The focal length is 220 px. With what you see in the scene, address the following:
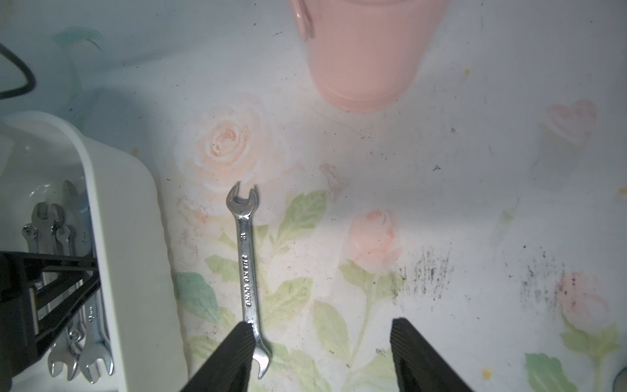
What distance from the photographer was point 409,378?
0.078 meters

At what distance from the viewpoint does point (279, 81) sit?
7.73 inches

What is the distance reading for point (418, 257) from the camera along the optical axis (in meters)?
0.178

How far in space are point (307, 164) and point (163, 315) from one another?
0.160m

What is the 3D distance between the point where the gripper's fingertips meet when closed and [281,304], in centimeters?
10.2

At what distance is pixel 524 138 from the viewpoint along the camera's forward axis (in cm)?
17.4

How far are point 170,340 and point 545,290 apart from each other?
294 mm

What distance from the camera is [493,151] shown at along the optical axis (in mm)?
176

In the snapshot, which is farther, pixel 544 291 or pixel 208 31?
pixel 208 31

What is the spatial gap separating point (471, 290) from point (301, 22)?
8.23 inches

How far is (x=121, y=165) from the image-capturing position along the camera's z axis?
164 mm

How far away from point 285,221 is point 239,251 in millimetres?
46

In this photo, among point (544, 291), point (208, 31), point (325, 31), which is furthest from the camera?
point (208, 31)

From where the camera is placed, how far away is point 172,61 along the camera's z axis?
0.208 metres

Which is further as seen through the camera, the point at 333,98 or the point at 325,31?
the point at 333,98

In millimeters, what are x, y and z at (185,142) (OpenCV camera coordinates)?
(-120, -50, 203)

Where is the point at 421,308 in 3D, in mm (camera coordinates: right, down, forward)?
(85, 80, 176)

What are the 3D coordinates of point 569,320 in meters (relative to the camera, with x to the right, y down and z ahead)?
(0.192, 0.084, 0.165)

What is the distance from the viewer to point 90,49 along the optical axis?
21.8 centimetres

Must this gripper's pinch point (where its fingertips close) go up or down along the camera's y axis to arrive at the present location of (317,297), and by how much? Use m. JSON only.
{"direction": "down", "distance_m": 0.025}

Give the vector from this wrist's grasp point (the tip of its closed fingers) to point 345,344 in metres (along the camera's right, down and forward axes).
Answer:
(0.024, 0.059, 0.086)

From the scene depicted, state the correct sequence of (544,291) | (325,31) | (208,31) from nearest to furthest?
(325,31)
(544,291)
(208,31)

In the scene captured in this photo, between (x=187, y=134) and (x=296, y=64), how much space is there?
0.383ft

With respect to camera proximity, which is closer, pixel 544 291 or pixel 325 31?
pixel 325 31

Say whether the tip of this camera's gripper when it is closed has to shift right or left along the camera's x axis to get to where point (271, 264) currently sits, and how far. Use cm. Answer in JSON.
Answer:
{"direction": "left", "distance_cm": 3.9}

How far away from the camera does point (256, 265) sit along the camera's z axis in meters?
0.191

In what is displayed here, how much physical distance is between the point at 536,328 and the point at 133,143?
37.2 cm
